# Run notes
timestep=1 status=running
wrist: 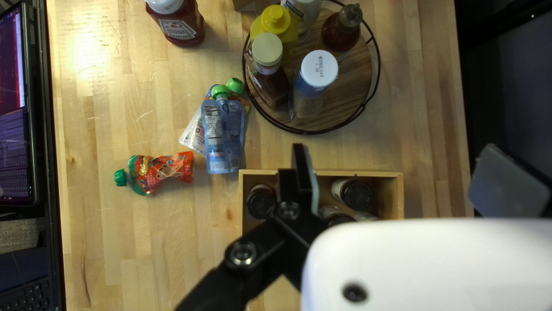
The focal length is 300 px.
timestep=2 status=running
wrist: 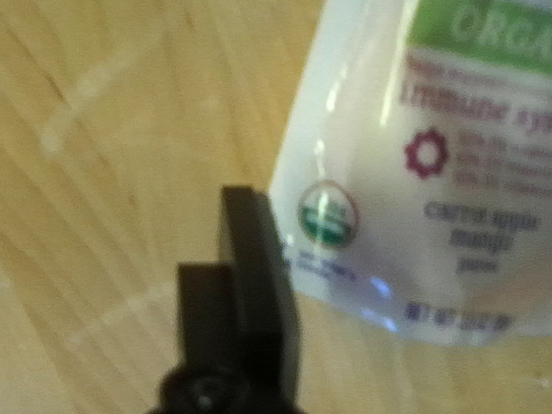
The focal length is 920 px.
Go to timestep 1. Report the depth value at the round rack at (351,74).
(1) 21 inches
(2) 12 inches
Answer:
(1)
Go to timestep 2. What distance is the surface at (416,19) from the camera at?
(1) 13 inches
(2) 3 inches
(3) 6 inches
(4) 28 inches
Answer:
(3)
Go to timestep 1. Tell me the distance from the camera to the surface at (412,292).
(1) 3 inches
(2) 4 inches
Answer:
(1)
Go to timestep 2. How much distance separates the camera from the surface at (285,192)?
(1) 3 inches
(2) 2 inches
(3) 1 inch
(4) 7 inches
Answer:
(4)
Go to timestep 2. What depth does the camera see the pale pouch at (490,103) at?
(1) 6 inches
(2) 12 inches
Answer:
(1)
